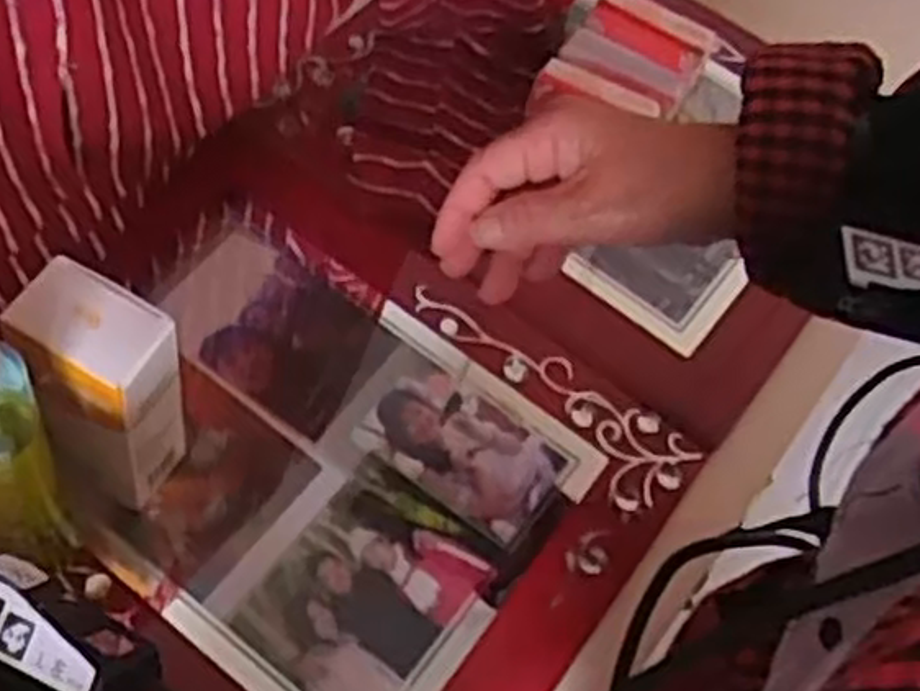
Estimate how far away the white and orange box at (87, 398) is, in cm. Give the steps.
Edges: (16, 297), (184, 456)
Actual span ≈ 10.5 cm
Span in pixels = √((184 − 16)² + (456 − 297)²) = 231 px
Focal length ≈ 1120 px
Depth = focal length × actual span ÷ span in pixels = 1120 × 10.5 ÷ 231 = 50.9 cm
